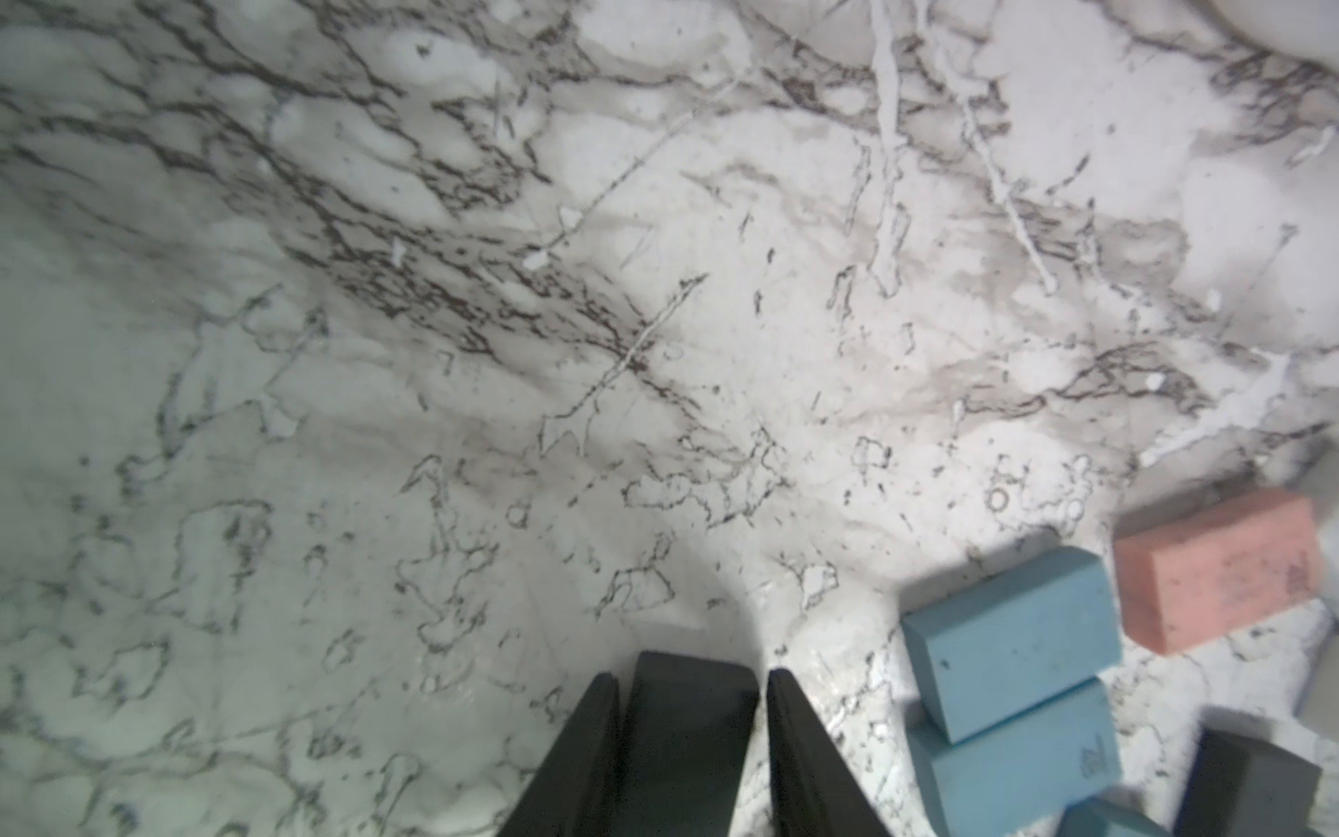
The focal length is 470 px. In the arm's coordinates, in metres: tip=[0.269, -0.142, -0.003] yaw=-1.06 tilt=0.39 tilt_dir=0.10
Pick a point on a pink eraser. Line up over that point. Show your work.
Pink eraser: at (1220, 568)
Where the gripper would land: (685, 690)
Offset right in the image ≈ 0.116 m
Offset up in the image ≈ 0.020 m
Image right, in the arm's axes = (cos(yaw), sin(yaw)) = (cos(-1.06), sin(-1.06)) = (0.489, -0.872)
Image up, in the arm's axes = (-sin(yaw), cos(yaw)) = (0.872, 0.489)
Move = offset right × image right + offset up × image up = 0.116 × (0.489, -0.872) + 0.020 × (0.872, 0.489) = (0.074, -0.091) m
New position = tip + move = (0.269, -0.142) + (0.074, -0.091) = (0.343, -0.233) m
Length of the move = √(0.074² + (-0.091)²) = 0.117 m
Lined up to begin with (within 0.02 m)? 0.117 ≥ 0.02, so no
